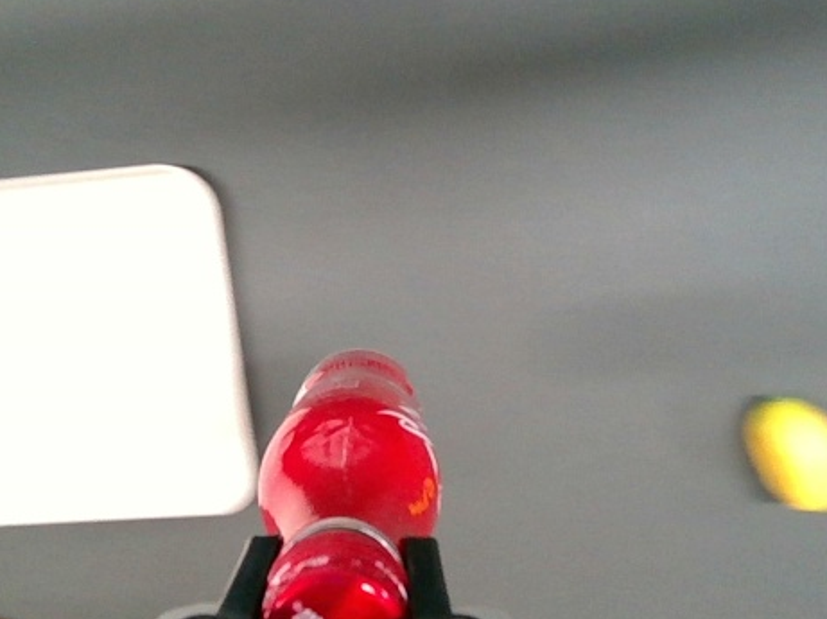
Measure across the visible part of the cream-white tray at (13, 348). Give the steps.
Real size: about 26.9 cm
Edge pixels: (10, 180), (28, 524)
Size in pixels = sqrt((28 - 10)^2 + (524 - 180)^2) = 344 px
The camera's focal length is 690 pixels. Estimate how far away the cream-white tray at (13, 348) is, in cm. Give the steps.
Depth = focal length * real size / size in pixels = 690 * 26.9 / 344 = 54.0 cm
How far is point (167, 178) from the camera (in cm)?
47.9
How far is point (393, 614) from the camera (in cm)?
12.0
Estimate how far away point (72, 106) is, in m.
0.472
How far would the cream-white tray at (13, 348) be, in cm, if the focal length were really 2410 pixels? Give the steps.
Depth = focal length * real size / size in pixels = 2410 * 26.9 / 344 = 188.5 cm
